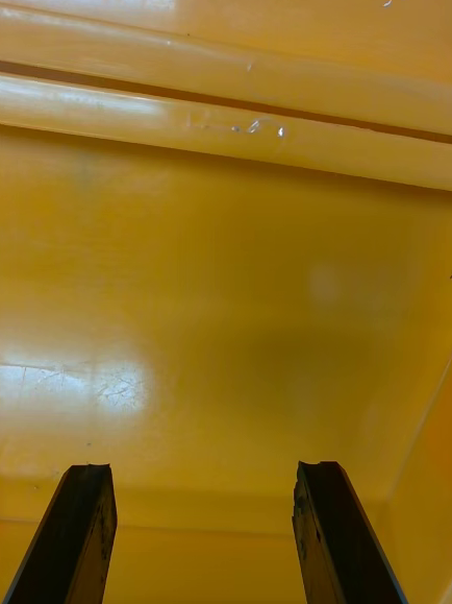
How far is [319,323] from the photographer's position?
0.780 feet

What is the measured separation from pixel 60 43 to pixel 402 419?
0.276m

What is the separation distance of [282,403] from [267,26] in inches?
8.01

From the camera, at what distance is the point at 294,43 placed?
6.87 inches

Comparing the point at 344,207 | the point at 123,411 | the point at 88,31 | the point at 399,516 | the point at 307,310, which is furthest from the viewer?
the point at 399,516

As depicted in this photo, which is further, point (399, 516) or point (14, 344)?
point (399, 516)

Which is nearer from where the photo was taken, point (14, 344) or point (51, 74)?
point (51, 74)

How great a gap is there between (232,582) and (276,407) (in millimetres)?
137

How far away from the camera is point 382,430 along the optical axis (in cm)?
27.8

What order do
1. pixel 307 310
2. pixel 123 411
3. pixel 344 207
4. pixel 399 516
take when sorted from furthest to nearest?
pixel 399 516 > pixel 123 411 > pixel 307 310 > pixel 344 207

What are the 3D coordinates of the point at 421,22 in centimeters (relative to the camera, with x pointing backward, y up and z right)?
(-17.5, 12.2, 8.5)

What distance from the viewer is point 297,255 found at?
0.219 metres

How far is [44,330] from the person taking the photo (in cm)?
22.6

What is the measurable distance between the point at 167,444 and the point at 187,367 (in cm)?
6.1

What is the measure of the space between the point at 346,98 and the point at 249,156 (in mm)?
35

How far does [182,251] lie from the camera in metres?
0.213

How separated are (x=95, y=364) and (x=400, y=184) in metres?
0.184

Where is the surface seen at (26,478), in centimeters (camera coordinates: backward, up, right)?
(-27.2, -11.8, -13.4)

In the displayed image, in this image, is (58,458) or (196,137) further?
(58,458)

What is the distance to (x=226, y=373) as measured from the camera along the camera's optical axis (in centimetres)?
24.8

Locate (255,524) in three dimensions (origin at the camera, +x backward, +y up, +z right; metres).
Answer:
(-0.307, -0.163, 0.022)

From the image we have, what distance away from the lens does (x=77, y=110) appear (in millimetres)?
123

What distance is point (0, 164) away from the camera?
186 millimetres
